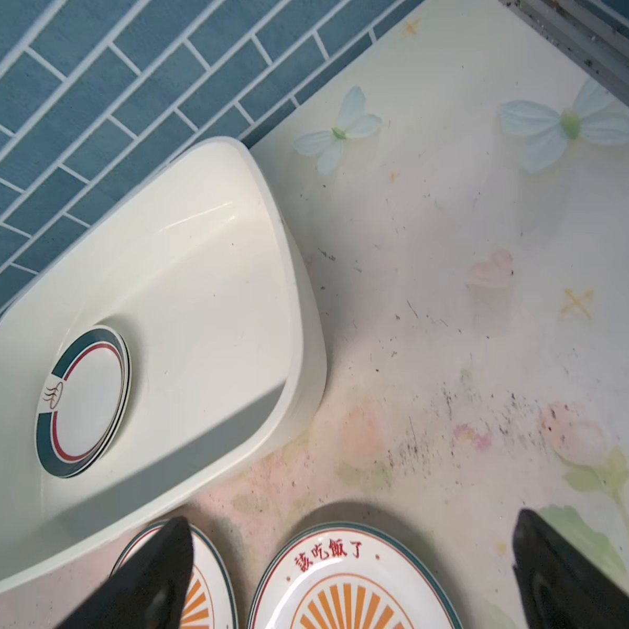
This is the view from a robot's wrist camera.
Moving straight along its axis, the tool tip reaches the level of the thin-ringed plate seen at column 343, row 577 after 10.6 centimetres.
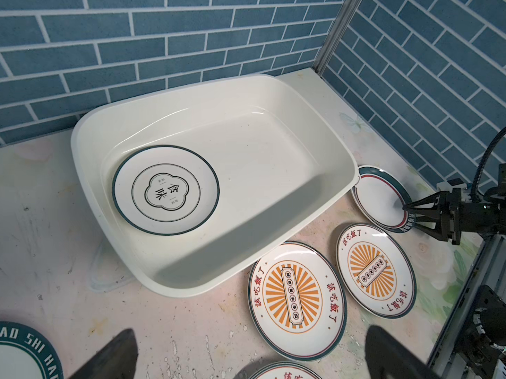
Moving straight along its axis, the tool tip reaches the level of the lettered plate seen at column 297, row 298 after 23.2 centimetres.
